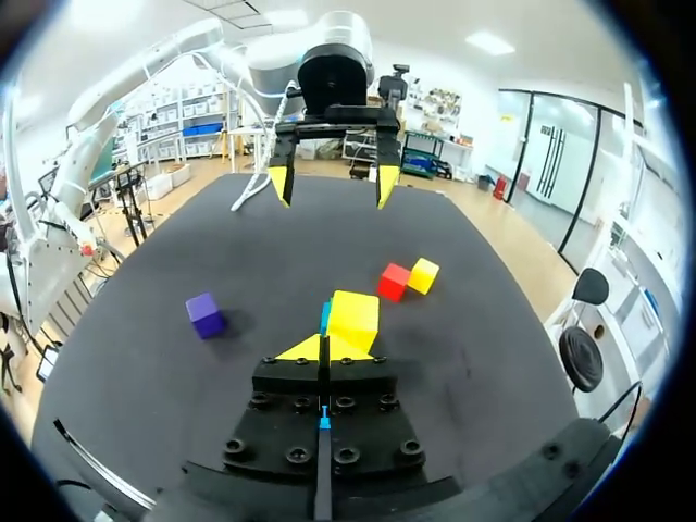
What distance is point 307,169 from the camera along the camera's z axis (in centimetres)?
324.4

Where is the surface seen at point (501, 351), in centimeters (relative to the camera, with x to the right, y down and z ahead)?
(20.5, 12.0, 20.2)

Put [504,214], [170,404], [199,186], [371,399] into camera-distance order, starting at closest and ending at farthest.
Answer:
[371,399], [170,404], [199,186], [504,214]

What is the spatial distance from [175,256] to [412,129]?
4.390 metres

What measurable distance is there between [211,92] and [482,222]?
4825 millimetres

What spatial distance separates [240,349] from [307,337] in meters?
0.068

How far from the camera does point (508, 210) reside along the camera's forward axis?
9.752 feet

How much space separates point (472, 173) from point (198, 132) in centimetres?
550.9

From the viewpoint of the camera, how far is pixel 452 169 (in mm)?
3805

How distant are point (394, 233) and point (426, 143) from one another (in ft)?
13.358

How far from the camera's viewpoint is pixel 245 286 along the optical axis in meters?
0.266

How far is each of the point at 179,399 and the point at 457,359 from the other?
0.903ft

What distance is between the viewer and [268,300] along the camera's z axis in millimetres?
252

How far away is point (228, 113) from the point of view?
3.255 meters

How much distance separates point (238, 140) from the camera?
3.486 meters

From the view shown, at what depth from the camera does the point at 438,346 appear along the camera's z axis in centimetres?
21.6

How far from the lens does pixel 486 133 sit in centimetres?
342.2

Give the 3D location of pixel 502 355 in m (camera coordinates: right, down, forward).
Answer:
(0.204, 0.123, 0.199)

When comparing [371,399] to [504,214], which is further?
[504,214]

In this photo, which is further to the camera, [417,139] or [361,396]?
[417,139]

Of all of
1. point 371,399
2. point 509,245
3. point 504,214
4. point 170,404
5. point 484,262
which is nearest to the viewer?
point 371,399

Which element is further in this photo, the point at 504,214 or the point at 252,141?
the point at 252,141

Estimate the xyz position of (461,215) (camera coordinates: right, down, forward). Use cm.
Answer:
(32.5, -9.2, 50.9)
